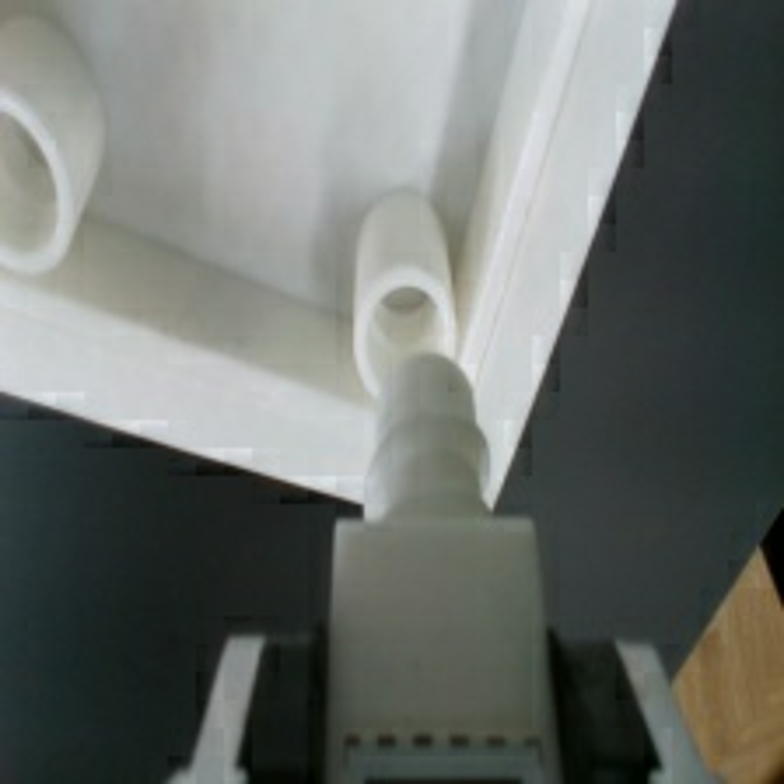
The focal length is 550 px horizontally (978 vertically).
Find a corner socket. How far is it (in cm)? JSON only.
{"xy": [407, 281], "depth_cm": 16.7}
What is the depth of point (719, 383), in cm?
22.7
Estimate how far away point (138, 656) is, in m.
0.276
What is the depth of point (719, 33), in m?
0.173
